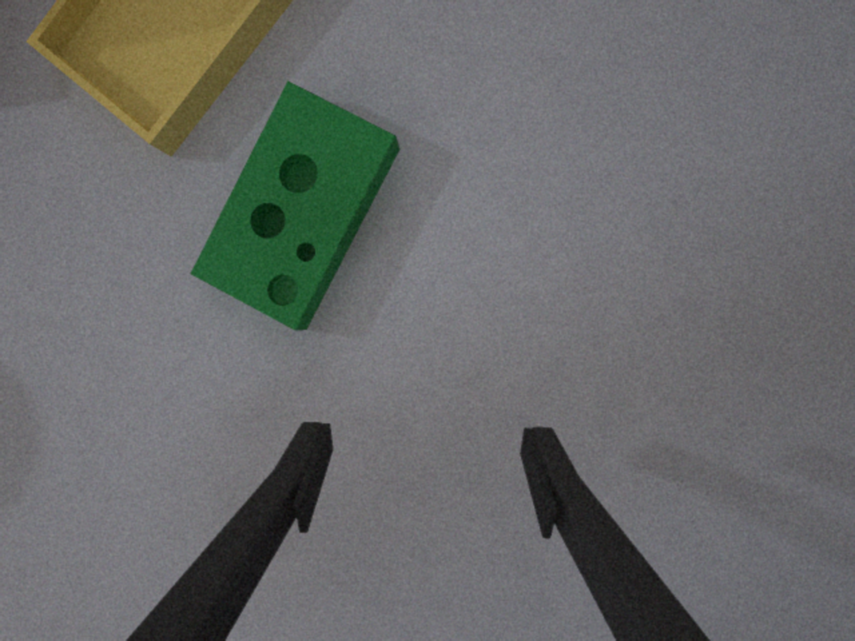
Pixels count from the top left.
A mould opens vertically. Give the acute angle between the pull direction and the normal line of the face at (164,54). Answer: About 0 degrees
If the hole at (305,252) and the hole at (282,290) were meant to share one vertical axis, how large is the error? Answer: About 0.02 meters
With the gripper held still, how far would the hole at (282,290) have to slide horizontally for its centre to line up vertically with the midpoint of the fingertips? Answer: About 0.08 meters
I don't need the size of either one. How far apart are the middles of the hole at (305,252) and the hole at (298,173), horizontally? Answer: About 0.03 meters
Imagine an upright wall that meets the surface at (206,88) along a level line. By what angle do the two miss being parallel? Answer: About 0 degrees
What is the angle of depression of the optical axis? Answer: About 87 degrees
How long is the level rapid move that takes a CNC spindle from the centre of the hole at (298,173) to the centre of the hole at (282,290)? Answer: About 0.05 meters
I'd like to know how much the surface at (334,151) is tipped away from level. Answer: About 0 degrees
